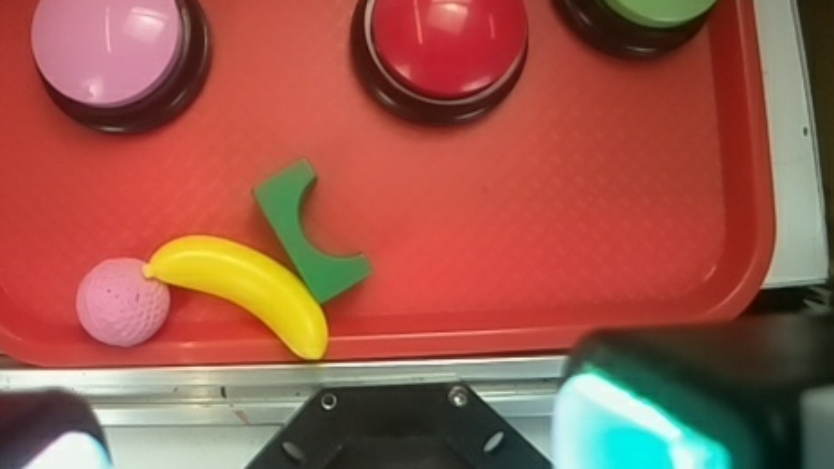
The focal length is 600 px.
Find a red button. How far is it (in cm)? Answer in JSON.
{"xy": [443, 24], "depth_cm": 27.4}
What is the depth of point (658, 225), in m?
0.305
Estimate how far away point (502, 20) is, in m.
0.275
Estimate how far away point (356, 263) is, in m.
0.290
